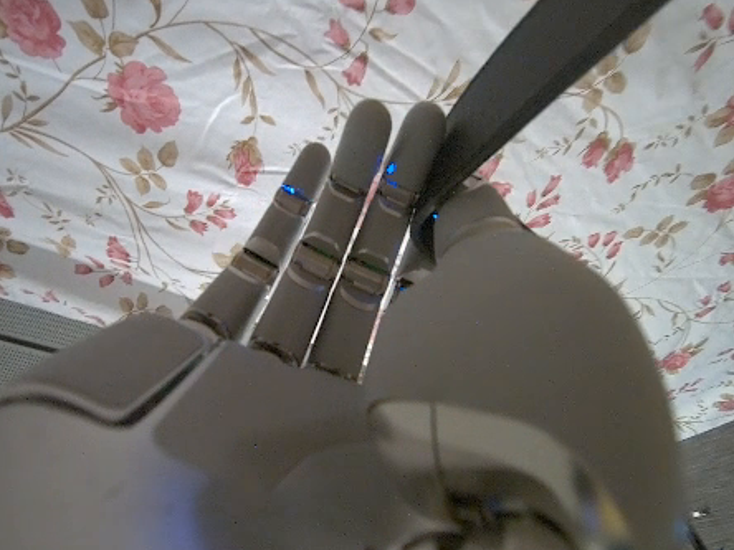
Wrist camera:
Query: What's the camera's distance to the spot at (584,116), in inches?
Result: 14.3 inches
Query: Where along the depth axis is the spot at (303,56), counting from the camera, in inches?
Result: 12.3 inches
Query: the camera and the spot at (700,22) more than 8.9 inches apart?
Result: yes
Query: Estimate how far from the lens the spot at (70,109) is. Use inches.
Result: 13.0 inches
